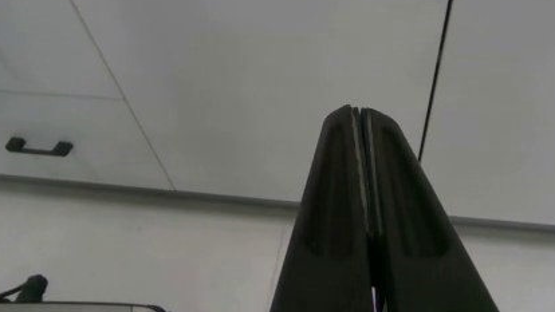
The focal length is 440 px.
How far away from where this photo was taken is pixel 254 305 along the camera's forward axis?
0.73 meters

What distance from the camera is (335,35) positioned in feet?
1.56

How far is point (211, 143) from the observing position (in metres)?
0.67

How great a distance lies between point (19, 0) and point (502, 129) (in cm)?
59.8

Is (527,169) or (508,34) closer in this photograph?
(508,34)

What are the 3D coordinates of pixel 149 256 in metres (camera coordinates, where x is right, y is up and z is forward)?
(-0.224, -0.179, 0.813)

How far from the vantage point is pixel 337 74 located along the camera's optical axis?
52.0cm

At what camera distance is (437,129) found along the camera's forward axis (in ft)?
1.88

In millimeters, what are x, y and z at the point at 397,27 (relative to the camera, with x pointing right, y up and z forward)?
(128, 137, 453)

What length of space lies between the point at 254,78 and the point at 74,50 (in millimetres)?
218

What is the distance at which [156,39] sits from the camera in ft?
1.70

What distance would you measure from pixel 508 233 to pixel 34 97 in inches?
31.40

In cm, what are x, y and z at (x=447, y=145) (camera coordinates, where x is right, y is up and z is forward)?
(24.0, 1.4, 59.8)

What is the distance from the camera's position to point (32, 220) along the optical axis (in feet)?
2.92

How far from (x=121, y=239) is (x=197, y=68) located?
17.10 inches

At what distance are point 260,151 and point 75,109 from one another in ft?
0.87

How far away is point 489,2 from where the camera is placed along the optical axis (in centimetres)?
41.0

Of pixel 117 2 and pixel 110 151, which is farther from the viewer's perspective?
pixel 110 151

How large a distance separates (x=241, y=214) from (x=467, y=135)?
1.448 feet

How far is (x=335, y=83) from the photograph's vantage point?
20.95 inches
